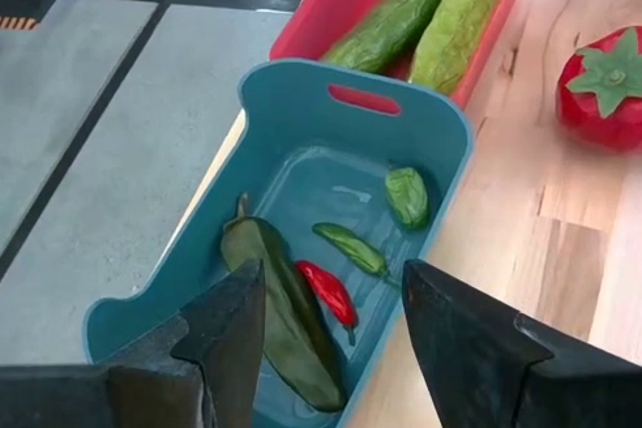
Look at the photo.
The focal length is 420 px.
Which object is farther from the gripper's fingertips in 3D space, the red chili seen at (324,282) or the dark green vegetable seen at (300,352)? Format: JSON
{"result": "red chili"}
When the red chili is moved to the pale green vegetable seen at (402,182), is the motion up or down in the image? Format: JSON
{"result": "up"}
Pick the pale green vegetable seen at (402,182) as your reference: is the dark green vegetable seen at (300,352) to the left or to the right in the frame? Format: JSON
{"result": "left"}
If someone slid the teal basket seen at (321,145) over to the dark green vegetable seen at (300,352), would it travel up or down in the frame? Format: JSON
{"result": "down"}
